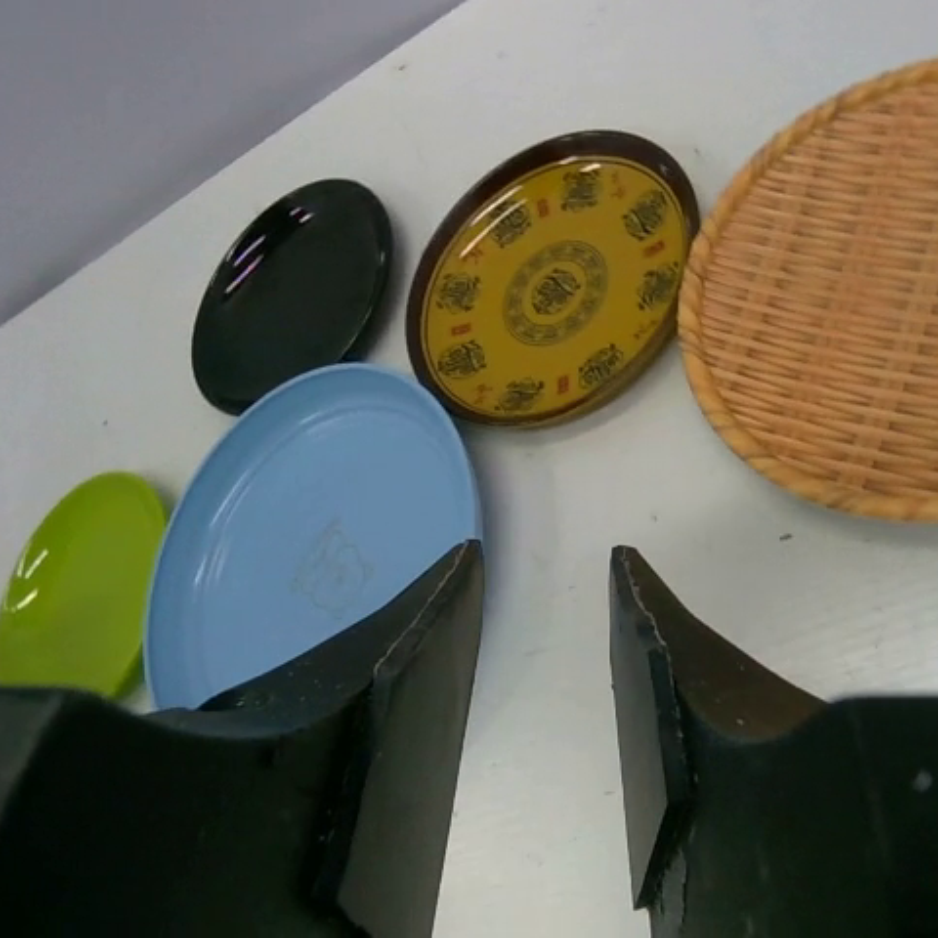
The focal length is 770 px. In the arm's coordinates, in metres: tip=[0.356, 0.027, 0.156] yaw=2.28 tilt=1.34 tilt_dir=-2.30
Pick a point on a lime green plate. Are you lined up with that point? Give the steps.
Lime green plate: pixel (75, 600)
Spot straight below the gripper: (747, 674)
Error right in the image ≈ -0.395 m
Error up in the image ≈ 0.068 m
Image right, in the arm's axes = (cos(yaw), sin(yaw)) = (cos(2.28), sin(2.28)) = (-0.651, 0.759)
Image up, in the arm's axes = (-sin(yaw), cos(yaw)) = (-0.759, -0.651)
Move = error right × image right + error up × image up = -0.395 × (-0.651, 0.759) + 0.068 × (-0.759, -0.651) = (0.206, -0.344) m
New position = tip + move = (0.356, 0.027) + (0.206, -0.344) = (0.562, -0.317) m
Distance to move = √(0.206² + (-0.344)²) = 0.401 m
Lined up (within 0.02 m)? 0.401 ≥ 0.02, so no
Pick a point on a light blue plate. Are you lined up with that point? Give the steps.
Light blue plate: pixel (335, 493)
Spot straight below the gripper: (747, 674)
Error right in the image ≈ -0.198 m
Error up in the image ≈ 0.101 m
Image right, in the arm's axes = (cos(yaw), sin(yaw)) = (cos(2.28), sin(2.28)) = (-0.651, 0.759)
Image up, in the arm's axes = (-sin(yaw), cos(yaw)) = (-0.759, -0.651)
Move = error right × image right + error up × image up = -0.198 × (-0.651, 0.759) + 0.101 × (-0.759, -0.651) = (0.052, -0.216) m
New position = tip + move = (0.356, 0.027) + (0.052, -0.216) = (0.408, -0.189) m
Distance to move = √(0.052² + (-0.216)²) = 0.222 m
Lined up (within 0.02 m)? 0.222 ≥ 0.02, so no
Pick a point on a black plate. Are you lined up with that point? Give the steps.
Black plate: pixel (296, 292)
Spot straight below the gripper: (747, 674)
Error right in the image ≈ -0.238 m
Error up in the image ≈ 0.229 m
Image right, in the arm's axes = (cos(yaw), sin(yaw)) = (cos(2.28), sin(2.28)) = (-0.651, 0.759)
Image up, in the arm's axes = (-sin(yaw), cos(yaw)) = (-0.759, -0.651)
Move = error right × image right + error up × image up = -0.238 × (-0.651, 0.759) + 0.229 × (-0.759, -0.651) = (-0.019, -0.330) m
New position = tip + move = (0.356, 0.027) + (-0.019, -0.330) = (0.337, -0.303) m
Distance to move = √((-0.019)² + (-0.330)²) = 0.331 m
Lined up (within 0.02 m)? 0.331 ≥ 0.02, so no
